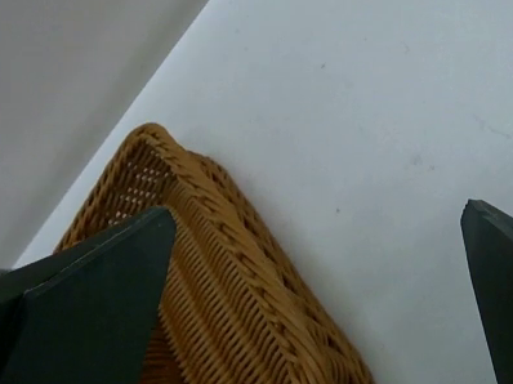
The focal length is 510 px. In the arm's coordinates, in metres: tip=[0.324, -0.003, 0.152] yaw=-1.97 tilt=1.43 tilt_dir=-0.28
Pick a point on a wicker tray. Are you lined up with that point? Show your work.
Wicker tray: pixel (251, 370)
Where the gripper would land, going straight down: (507, 292)
Error right in the image: about -0.163 m
Error up in the image: about -0.022 m
Image right, in the arm's axes = (cos(yaw), sin(yaw)) = (cos(-1.97), sin(-1.97)) = (-0.389, -0.921)
Image up, in the arm's axes = (-sin(yaw), cos(yaw)) = (0.921, -0.389)
Move = error right * image right + error up * image up = -0.163 * (-0.389, -0.921) + (-0.022) * (0.921, -0.389) = (0.043, 0.159) m
New position = tip + move = (0.324, -0.003) + (0.043, 0.159) = (0.367, 0.156) m
Distance to move = sqrt(0.043^2 + 0.159^2) = 0.165 m
Lined up (within 0.02 m)? 0.165 >= 0.02, so no
